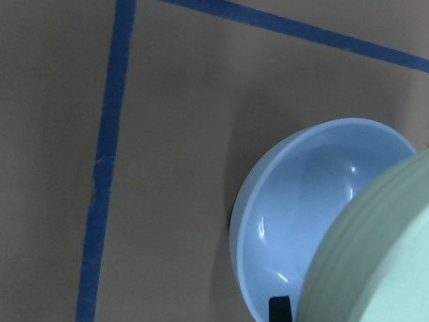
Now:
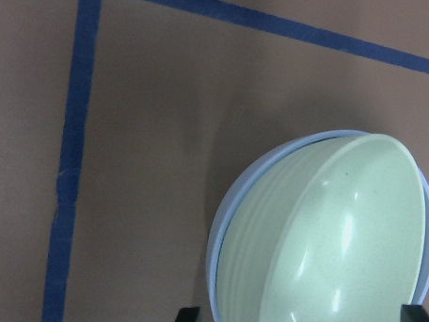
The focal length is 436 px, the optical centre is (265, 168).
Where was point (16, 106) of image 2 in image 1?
[59, 100]
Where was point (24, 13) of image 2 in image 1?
[68, 15]
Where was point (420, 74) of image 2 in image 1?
[414, 72]
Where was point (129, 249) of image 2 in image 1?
[158, 231]
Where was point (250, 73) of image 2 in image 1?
[265, 71]
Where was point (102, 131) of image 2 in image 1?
[134, 123]
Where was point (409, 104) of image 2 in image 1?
[405, 98]
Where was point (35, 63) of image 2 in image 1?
[76, 61]
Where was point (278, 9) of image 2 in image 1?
[290, 12]
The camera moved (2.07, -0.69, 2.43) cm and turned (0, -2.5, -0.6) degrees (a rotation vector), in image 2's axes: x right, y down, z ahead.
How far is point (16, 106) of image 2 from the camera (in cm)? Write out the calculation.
In image 1: (59, 100)
Lens distortion: small
Without the rotation = (59, 100) rotated by (0, 2.5, 0.6) degrees = (83, 99)
Disparity in x = 83 - 16 = 67 px
Pixels from centre = 83 - 265 = -182 px
Depth = (focal length · move right - pixels from centre · move ahead) / disparity = (436 · 2.07 - (-182) · 2.43) / 67 = (902.52 - (-442.26)) / 67 = 1344.78 / 67 = 20.1 cm
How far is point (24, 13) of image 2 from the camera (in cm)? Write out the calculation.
In image 1: (68, 15)
Lens distortion: small
Without the rotation = (68, 15) rotated by (0, 2.5, 0.6) degrees = (92, 16)
Disparity in x = 92 - 24 = 68 px
Pixels from centre = 92 - 265 = -173 px
Depth = (focal length · move right - pixels from centre · move ahead) / disparity = (436 · 2.07 - (-173) · 2.43) / 68 = (902.52 - (-420.39)) / 68 = 1322.91 / 68 = 19.5 cm
